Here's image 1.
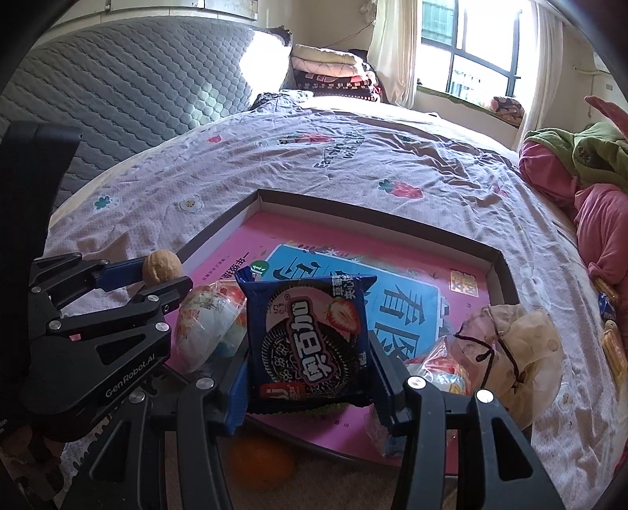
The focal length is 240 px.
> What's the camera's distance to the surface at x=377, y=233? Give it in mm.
approx. 258 mm
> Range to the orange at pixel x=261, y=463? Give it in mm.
approx. 91 mm
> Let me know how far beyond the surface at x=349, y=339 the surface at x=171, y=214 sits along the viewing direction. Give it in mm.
approx. 182 mm
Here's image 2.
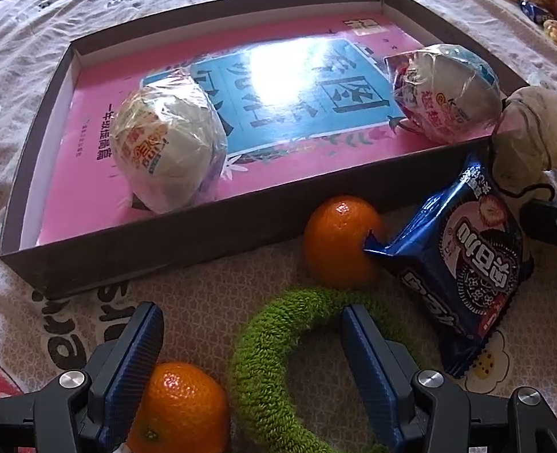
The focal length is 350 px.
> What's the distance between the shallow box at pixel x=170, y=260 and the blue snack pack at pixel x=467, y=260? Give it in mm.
approx. 118 mm
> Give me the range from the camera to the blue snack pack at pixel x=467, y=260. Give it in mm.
approx. 118 mm
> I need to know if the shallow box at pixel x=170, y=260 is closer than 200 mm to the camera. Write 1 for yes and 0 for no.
1
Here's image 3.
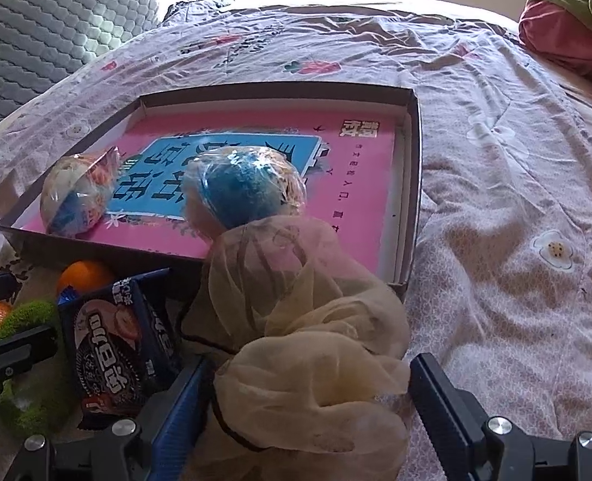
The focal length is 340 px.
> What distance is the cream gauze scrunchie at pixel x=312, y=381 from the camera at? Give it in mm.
approx. 72 mm
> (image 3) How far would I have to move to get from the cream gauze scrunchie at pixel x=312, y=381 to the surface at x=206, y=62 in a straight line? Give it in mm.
approx. 534 mm
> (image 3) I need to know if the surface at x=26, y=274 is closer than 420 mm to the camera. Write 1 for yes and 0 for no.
1
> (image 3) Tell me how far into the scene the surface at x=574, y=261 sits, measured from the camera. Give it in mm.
approx. 159 mm
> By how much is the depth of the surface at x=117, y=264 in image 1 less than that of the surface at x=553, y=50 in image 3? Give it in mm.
400 mm
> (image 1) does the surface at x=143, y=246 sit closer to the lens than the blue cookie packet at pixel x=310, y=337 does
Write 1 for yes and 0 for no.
0
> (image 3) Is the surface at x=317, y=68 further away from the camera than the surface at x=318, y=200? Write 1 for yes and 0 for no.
1
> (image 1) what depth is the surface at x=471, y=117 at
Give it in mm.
approx. 1755 mm
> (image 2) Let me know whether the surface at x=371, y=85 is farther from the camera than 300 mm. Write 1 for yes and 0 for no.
0
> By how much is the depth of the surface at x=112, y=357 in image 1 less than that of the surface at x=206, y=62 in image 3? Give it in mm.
400 mm
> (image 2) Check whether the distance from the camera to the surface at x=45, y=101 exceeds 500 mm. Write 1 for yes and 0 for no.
0
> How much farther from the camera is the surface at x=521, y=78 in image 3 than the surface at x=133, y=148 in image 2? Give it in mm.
260 mm
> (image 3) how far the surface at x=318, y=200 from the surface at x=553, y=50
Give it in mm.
approx. 809 mm
